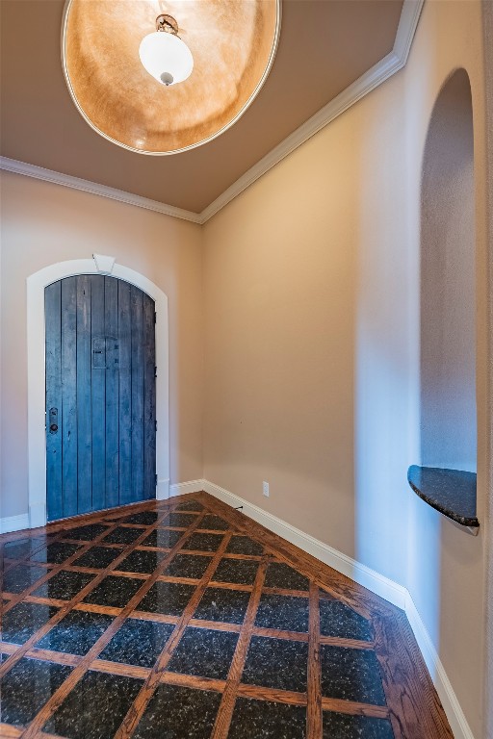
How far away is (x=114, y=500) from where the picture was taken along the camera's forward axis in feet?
10.4

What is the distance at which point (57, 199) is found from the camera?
9.57ft

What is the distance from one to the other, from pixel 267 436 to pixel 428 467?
135cm

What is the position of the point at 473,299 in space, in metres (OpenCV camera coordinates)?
(1.09, -0.34, 1.55)

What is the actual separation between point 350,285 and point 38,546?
2969 mm

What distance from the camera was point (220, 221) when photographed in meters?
3.38

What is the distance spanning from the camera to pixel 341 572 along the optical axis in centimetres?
208

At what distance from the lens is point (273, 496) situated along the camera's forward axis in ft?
8.73

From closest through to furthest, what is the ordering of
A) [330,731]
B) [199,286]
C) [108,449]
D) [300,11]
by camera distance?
[330,731] < [300,11] < [108,449] < [199,286]

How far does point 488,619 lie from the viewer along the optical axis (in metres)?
0.96

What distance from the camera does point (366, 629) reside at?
162 centimetres

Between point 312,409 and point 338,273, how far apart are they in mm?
933

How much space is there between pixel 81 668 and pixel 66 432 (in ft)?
6.32

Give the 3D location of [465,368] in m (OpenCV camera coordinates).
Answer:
(1.07, -0.01, 1.58)

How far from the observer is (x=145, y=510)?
3113 mm

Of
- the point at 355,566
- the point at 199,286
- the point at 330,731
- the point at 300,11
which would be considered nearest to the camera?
the point at 330,731

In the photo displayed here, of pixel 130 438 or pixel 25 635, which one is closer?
pixel 25 635

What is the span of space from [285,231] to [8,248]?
229 centimetres

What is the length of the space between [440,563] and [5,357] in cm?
325

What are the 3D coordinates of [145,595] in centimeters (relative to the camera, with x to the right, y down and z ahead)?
(-59, 133, 191)

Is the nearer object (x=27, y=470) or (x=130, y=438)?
(x=27, y=470)

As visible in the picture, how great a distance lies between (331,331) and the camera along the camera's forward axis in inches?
84.6

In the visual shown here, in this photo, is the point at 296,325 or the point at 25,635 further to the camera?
the point at 296,325
